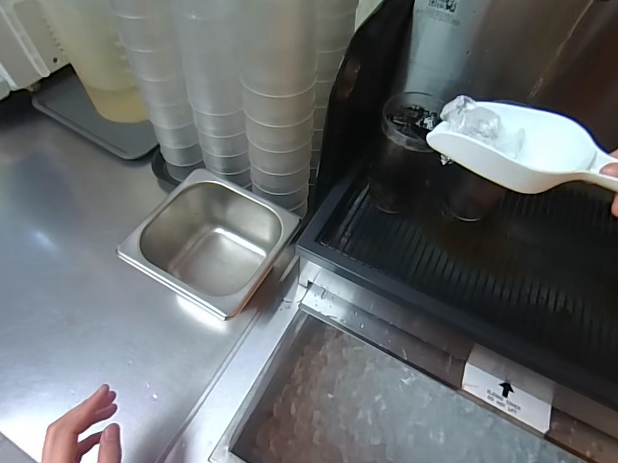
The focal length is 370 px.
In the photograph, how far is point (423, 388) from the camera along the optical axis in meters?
0.69

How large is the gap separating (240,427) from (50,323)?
0.28m

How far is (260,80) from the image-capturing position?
0.40 meters

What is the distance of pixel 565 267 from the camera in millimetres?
494

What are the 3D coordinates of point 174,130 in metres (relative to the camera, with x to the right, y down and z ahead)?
(-0.202, -0.152, 0.560)

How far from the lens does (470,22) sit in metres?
0.55

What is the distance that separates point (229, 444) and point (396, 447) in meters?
0.40

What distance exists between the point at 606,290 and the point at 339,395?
1.442 ft

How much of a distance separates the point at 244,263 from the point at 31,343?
0.28 m

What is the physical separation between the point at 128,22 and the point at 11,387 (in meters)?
0.45

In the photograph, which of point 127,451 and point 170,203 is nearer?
point 127,451

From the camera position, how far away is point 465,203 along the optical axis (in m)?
0.47

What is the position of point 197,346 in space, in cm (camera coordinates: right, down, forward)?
(-14.3, 14.9, 48.0)

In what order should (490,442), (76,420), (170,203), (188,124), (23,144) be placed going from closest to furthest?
(76,420)
(170,203)
(188,124)
(490,442)
(23,144)

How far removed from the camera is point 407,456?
67.7 cm

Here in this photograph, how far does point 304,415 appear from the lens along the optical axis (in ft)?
2.03

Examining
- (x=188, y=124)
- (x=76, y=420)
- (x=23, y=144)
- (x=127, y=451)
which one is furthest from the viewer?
(x=23, y=144)

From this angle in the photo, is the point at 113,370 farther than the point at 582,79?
No

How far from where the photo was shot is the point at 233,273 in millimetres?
543

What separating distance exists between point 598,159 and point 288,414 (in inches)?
21.58

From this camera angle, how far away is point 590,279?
48.6cm

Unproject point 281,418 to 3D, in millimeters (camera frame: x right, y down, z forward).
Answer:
(-44, 304, 607)

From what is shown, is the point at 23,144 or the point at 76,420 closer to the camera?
the point at 76,420
